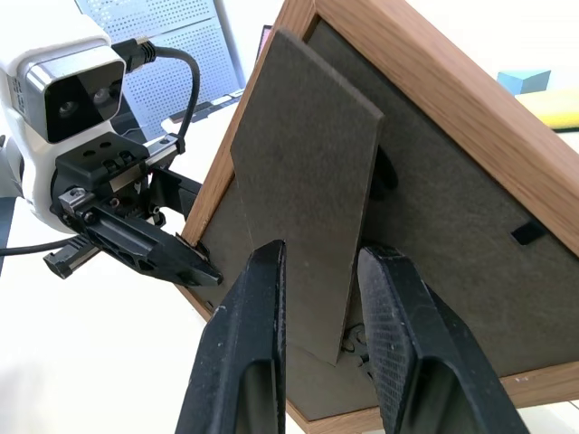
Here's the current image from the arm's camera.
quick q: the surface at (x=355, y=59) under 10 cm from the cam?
yes
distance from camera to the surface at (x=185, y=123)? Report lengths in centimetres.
22.5 cm
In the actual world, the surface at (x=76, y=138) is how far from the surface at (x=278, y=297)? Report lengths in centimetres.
14.8 cm
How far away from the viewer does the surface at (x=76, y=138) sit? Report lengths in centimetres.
16.7 cm
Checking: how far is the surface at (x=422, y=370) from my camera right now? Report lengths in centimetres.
5.9 cm
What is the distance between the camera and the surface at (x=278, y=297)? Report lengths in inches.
2.7 in
